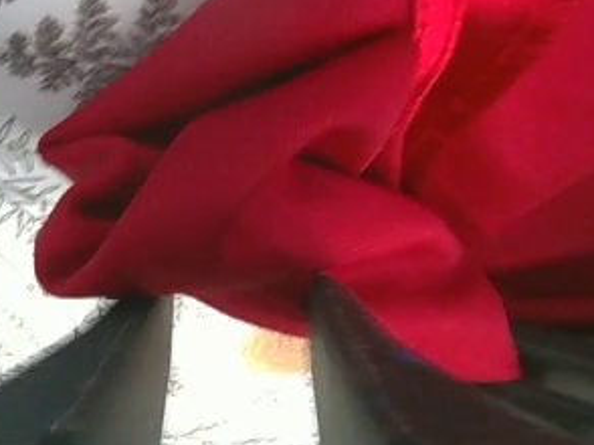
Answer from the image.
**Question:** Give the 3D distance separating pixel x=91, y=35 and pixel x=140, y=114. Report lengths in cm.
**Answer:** Straight line: 1.5 cm.

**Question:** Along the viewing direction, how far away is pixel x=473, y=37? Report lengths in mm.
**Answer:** It's roughly 136 mm from the lens.

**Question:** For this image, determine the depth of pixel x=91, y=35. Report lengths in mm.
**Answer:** It's about 130 mm away.

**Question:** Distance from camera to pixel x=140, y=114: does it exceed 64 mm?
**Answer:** yes

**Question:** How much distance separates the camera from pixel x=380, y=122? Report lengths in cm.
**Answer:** Maybe 13.1 cm.

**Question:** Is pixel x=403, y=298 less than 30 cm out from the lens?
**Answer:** yes

